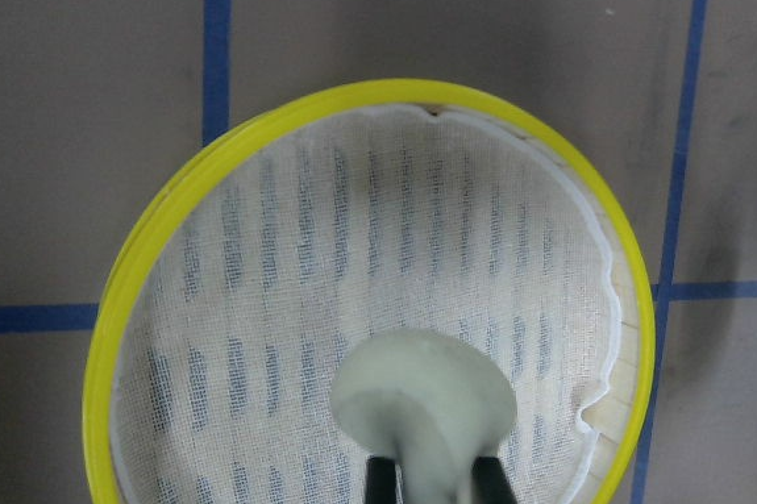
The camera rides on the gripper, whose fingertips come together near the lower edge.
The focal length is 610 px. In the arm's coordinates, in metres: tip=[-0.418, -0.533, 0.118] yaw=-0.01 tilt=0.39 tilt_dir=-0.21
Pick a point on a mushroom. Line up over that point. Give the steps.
Mushroom: pixel (425, 413)
Going straight down, the gripper lands at: (435, 495)
Error right in the picture ~ -0.001 m
Error up in the picture ~ 0.022 m
Picture right, in the arm's axes = (cos(yaw), sin(yaw)) = (cos(-0.01), sin(-0.01)) = (1.000, -0.010)
Picture up, in the arm's axes = (-sin(yaw), cos(yaw)) = (0.010, 1.000)
Move = error right * picture right + error up * picture up = -0.001 * (1.000, -0.010) + 0.022 * (0.010, 1.000) = (-0.001, 0.022) m
Target = tip + move = (-0.418, -0.533) + (-0.001, 0.022) = (-0.419, -0.511) m
Length of the move = sqrt((-0.001)**2 + 0.022**2) = 0.022 m
Already lined up (within 0.02 m)? 0.022 >= 0.02, so no
